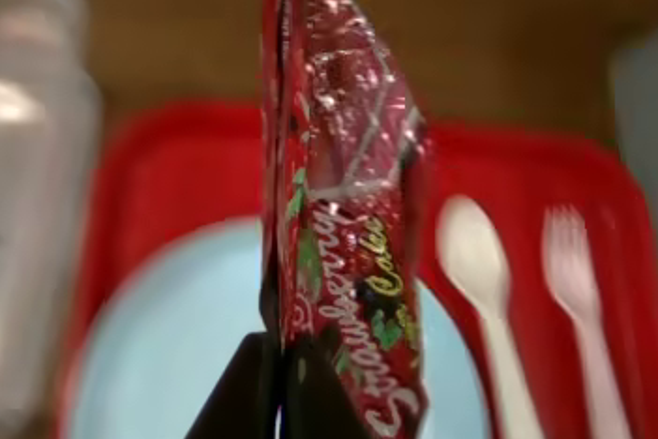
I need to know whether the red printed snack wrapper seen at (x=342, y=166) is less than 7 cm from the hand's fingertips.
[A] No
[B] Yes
B
